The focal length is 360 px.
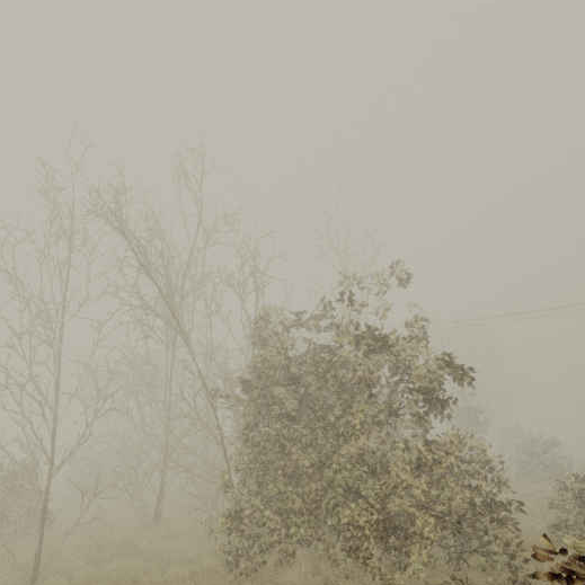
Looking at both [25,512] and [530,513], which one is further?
[530,513]

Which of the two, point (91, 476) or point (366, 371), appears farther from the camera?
point (91, 476)

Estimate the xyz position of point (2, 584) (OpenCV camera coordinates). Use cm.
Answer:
(-657, 666, 807)

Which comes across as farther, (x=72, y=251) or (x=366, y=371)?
(x=72, y=251)

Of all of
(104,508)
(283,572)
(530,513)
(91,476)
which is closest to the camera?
(283,572)

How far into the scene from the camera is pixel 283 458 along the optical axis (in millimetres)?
7809

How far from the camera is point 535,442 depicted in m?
20.1

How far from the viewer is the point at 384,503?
651 centimetres

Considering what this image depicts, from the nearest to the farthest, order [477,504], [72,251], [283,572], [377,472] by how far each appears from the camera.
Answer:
[377,472], [477,504], [283,572], [72,251]

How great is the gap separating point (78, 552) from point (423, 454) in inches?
374

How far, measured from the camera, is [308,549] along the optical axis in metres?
9.39

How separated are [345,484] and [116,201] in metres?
8.08

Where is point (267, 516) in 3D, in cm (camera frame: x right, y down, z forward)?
(-51, 470, 738)

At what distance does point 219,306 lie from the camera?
9.96 metres

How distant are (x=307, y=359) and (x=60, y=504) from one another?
689 inches

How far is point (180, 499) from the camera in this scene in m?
16.5

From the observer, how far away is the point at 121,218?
8.35 metres

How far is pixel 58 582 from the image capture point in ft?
25.8

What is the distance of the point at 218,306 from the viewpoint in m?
9.90

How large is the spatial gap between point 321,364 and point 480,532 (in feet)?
15.1

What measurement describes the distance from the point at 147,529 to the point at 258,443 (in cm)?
741

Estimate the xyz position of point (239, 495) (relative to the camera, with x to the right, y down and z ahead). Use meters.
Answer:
(-1.11, 4.30, 7.48)
